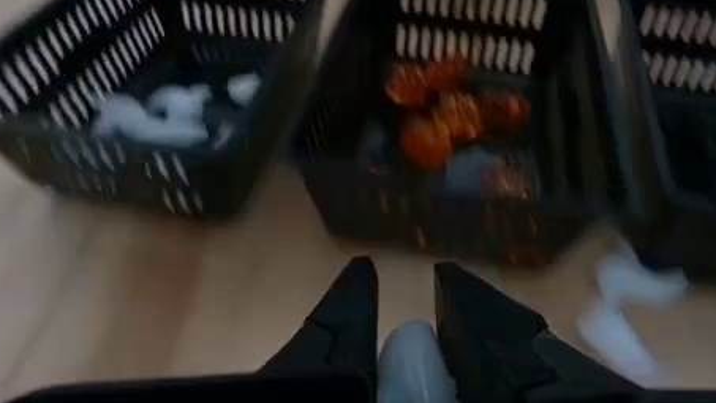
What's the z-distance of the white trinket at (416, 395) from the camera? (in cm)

8.1cm

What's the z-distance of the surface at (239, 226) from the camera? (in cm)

21.0cm

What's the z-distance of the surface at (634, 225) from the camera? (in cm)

17.9cm

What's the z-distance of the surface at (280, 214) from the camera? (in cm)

21.4cm

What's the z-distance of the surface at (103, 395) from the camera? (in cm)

3.6cm

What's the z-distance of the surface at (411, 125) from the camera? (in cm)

24.2cm

